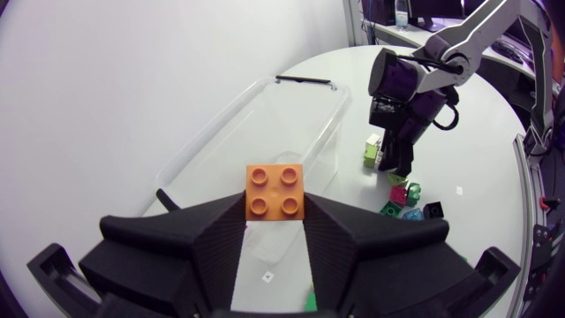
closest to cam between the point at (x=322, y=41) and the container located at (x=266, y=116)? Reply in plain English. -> The closer one is the container located at (x=266, y=116).
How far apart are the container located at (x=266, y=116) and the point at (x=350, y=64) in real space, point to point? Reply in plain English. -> It's about 502 millimetres.
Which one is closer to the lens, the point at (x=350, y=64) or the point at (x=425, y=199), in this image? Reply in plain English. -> the point at (x=425, y=199)
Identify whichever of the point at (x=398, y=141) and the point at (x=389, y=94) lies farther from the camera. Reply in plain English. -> The point at (x=398, y=141) is more distant.
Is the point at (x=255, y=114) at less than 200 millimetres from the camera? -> no
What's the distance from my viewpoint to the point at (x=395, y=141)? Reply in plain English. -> Roughly 284 millimetres.
